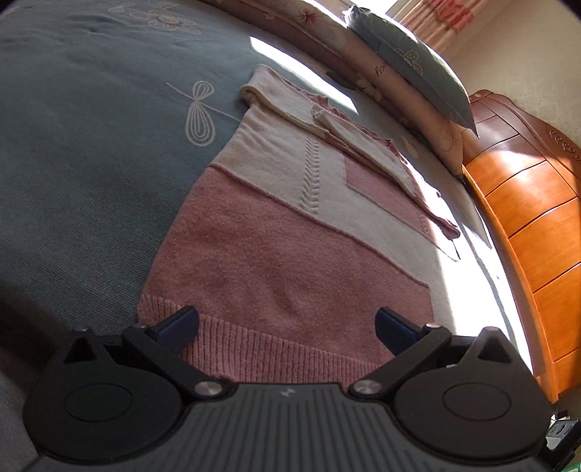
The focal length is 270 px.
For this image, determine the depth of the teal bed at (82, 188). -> Around 14.5 cm.
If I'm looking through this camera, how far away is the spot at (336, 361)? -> Around 19.2 cm.
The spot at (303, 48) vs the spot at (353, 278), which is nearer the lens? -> The spot at (353, 278).
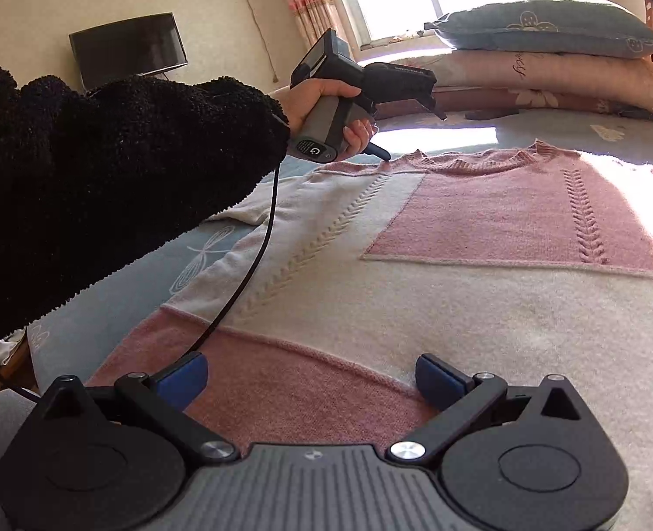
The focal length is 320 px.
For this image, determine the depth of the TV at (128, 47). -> Around 127.9 cm.
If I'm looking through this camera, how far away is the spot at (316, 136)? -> Around 27.6 cm.
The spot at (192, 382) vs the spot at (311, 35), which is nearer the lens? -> The spot at (192, 382).
